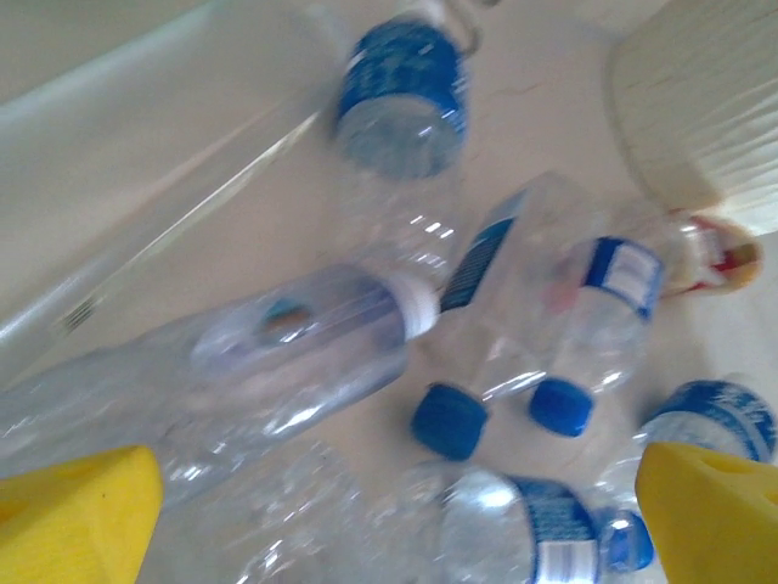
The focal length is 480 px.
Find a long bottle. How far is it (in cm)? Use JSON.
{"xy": [216, 386], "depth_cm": 14.6}
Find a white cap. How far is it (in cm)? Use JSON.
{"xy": [415, 295], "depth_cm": 20.4}
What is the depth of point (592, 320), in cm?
25.5
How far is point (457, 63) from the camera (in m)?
0.22
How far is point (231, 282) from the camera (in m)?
0.21
